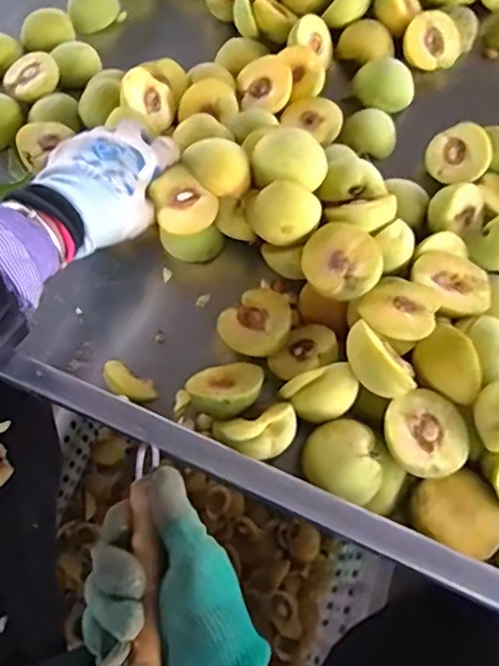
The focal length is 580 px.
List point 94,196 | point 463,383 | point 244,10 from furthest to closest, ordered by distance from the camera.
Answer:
point 244,10 > point 463,383 > point 94,196

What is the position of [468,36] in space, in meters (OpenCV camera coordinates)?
(0.228, -0.315, 0.613)

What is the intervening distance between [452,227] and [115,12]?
1.374 feet

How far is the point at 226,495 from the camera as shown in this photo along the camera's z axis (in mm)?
714

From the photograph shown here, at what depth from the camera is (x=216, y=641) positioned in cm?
31.9

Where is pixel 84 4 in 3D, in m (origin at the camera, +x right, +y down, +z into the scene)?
(-0.177, -0.351, 0.576)

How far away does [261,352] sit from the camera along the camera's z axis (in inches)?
17.70

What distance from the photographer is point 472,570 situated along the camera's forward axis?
39.9 centimetres

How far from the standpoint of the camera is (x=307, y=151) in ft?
1.480

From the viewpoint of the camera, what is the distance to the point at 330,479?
415mm

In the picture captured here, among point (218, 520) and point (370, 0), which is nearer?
point (370, 0)

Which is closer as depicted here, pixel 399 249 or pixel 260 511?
pixel 399 249

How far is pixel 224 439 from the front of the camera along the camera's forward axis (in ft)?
1.353

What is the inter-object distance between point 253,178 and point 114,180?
0.391 ft

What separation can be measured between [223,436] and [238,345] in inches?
2.96

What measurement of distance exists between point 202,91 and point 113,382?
284mm

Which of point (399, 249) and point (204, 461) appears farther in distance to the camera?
point (399, 249)

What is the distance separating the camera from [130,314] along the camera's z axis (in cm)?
52.7

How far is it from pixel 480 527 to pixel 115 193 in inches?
13.64

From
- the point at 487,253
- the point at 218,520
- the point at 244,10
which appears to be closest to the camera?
the point at 487,253

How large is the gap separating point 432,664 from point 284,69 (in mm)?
505

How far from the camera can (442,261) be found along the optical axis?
0.478 m

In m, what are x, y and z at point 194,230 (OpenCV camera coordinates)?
(-0.048, -0.087, 0.473)
